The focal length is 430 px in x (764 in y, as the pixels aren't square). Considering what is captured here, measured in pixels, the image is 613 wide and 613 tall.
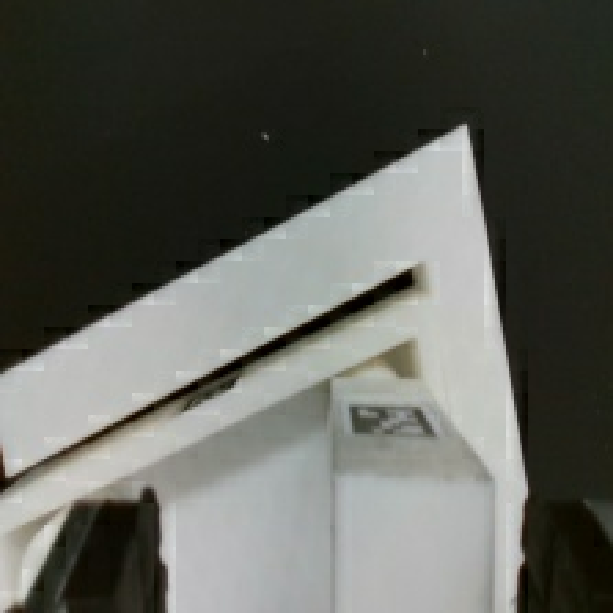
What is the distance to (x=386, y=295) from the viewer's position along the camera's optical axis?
0.143 meters

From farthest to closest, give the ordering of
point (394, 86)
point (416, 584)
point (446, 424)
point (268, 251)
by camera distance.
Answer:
point (394, 86) → point (268, 251) → point (446, 424) → point (416, 584)

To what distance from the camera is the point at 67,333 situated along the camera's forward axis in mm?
177

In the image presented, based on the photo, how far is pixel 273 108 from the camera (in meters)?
0.168

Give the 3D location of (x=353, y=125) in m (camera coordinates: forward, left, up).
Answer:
(0.166, -0.018, 0.039)

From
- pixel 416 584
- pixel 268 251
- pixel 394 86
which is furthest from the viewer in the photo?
pixel 394 86

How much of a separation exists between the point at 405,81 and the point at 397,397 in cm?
7.4

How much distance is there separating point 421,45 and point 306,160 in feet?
0.164

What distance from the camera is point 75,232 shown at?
0.574 feet

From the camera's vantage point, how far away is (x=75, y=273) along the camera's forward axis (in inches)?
6.91

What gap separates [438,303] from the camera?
0.139 m

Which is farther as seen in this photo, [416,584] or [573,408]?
[573,408]

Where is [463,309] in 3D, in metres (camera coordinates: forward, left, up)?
(0.138, -0.050, 0.000)

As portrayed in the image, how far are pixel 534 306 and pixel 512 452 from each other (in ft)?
0.138

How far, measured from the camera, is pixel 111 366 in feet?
0.479

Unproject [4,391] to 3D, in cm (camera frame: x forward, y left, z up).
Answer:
(15.2, 10.4, -1.7)

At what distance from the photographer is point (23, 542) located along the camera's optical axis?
0.560 ft

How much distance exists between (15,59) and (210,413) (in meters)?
0.116

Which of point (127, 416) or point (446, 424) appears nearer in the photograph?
point (446, 424)

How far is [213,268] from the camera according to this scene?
14.3 cm

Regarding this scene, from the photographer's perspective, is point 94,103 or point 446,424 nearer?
point 446,424

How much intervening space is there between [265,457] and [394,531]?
3.81 inches
